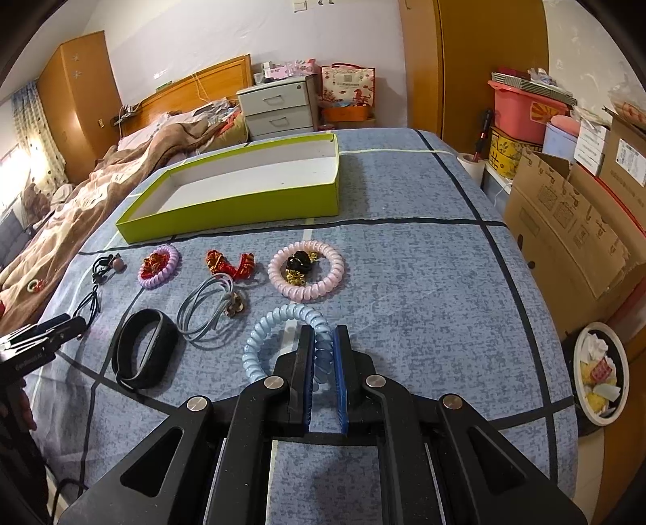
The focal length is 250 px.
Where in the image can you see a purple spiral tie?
[160, 267]

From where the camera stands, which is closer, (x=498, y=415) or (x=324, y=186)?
(x=498, y=415)

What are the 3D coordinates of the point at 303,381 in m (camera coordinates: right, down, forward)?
(-0.006, 0.035, 0.075)

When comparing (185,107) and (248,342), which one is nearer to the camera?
(248,342)

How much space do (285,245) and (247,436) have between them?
0.160 m

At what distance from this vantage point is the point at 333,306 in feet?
0.502

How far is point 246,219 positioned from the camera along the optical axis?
0.219m

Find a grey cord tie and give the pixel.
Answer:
(206, 307)

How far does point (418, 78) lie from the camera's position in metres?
0.947

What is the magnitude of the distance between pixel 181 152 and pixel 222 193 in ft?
2.491

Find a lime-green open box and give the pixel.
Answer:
(242,190)

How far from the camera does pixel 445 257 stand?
16.5cm

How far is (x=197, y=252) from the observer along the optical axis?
207 mm

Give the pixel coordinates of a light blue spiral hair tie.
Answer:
(279, 327)

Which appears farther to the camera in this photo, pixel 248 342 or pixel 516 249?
pixel 516 249

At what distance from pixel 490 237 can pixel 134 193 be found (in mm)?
577

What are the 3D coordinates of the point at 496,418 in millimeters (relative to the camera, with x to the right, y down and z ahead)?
(89, 75, 86)

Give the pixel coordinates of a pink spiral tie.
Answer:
(307, 271)

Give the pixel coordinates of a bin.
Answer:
(602, 372)

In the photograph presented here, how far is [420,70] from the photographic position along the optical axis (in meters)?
0.862

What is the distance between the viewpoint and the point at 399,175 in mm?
252

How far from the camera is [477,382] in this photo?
0.339 ft

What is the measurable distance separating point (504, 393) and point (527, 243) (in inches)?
23.33
